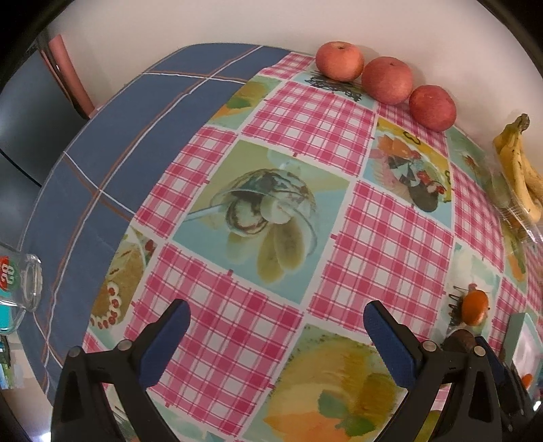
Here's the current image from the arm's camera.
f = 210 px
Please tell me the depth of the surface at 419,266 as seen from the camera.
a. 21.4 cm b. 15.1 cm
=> b
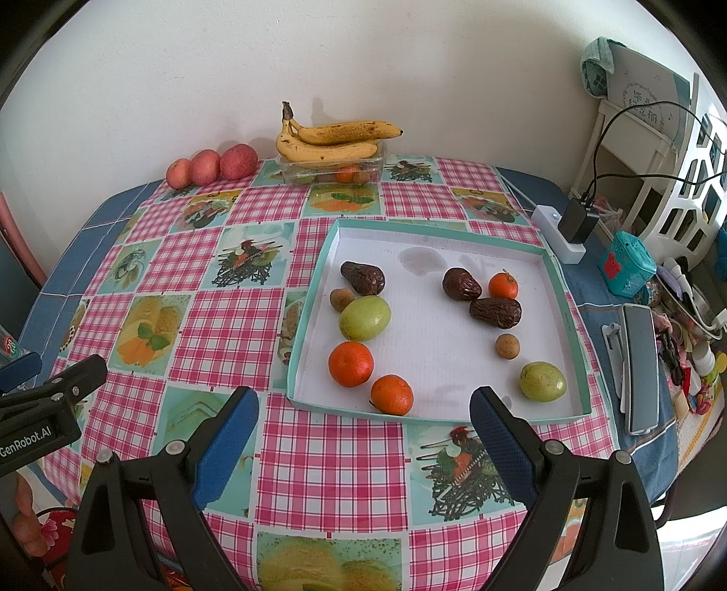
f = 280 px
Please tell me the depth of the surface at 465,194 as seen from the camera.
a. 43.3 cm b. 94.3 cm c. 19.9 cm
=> a
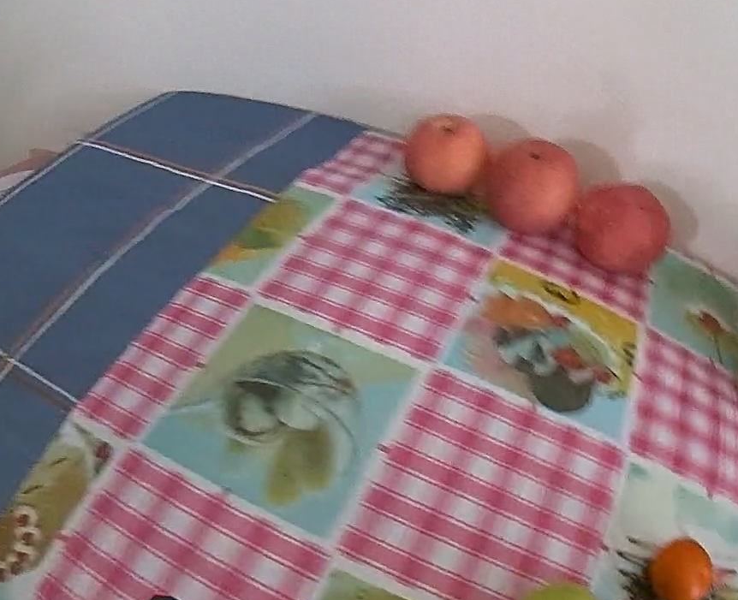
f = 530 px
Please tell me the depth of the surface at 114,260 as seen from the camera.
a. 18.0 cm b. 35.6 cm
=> b
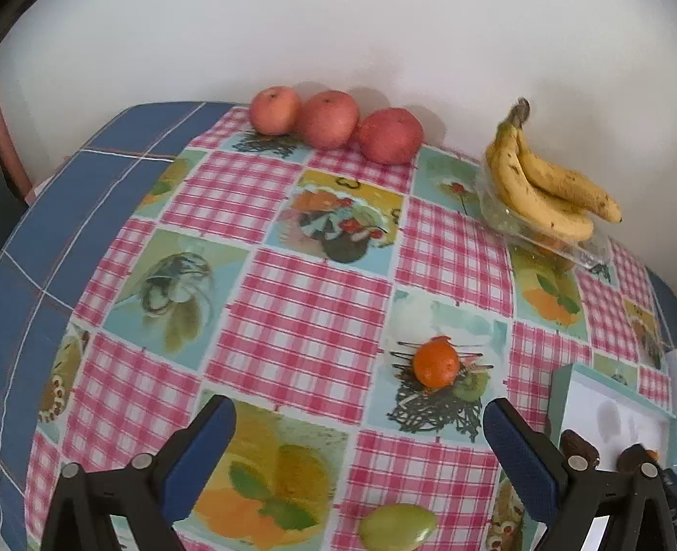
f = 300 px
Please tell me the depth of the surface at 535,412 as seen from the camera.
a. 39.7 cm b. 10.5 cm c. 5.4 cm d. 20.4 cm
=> d
